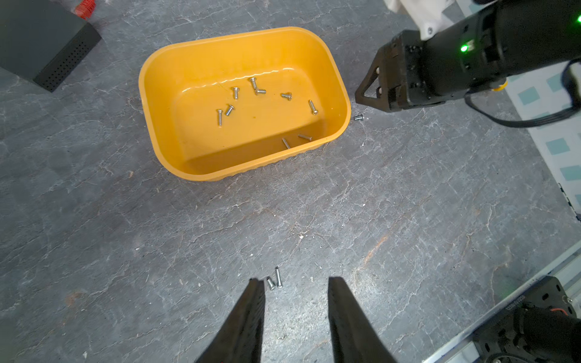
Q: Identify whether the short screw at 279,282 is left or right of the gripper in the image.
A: Left
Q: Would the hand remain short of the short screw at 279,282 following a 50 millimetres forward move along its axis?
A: Yes
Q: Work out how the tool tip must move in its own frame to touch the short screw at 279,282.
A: 17 millimetres to the left / 151 millimetres down / 118 millimetres forward
